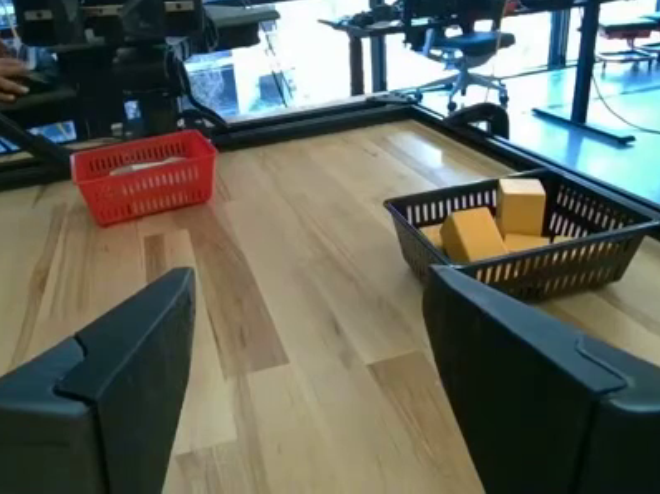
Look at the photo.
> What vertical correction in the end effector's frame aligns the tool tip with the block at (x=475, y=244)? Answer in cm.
10.9 cm down
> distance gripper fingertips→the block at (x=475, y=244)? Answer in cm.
30.1 cm
